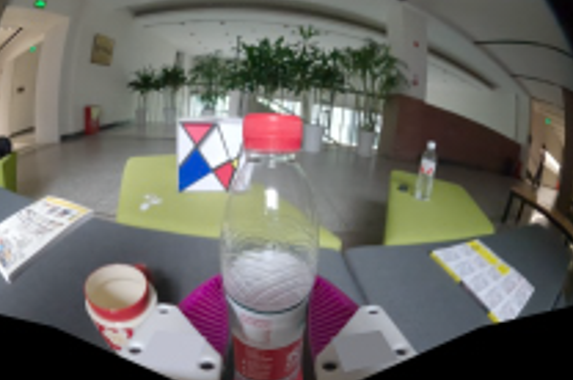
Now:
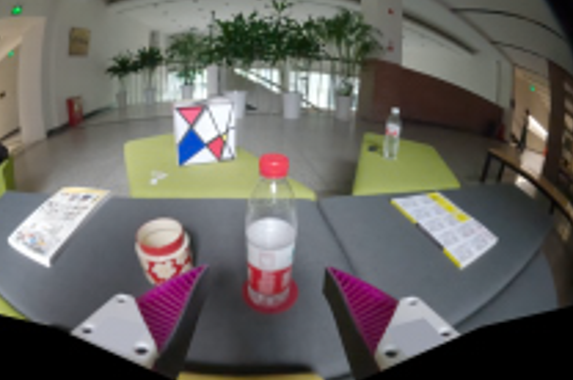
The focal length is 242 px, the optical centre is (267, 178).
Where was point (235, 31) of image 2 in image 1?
[260, 56]
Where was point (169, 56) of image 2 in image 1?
[192, 77]
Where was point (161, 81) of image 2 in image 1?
[182, 102]
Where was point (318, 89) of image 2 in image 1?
[340, 124]
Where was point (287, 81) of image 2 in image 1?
[310, 113]
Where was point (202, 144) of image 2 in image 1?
[208, 169]
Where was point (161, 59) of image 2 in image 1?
[184, 79]
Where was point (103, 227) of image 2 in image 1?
[72, 252]
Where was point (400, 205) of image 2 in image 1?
[442, 258]
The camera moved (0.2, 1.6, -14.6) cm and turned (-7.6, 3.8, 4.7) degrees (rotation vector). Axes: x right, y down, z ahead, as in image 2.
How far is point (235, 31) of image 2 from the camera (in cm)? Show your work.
Match in image 1: (260, 56)
Lens distortion: too large to triangulate
Estimated depth ≈ 296.4 cm
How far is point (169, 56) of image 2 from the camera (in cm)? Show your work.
Match in image 1: (192, 77)
Lens distortion: too large to triangulate
Estimated depth ≈ 499.5 cm
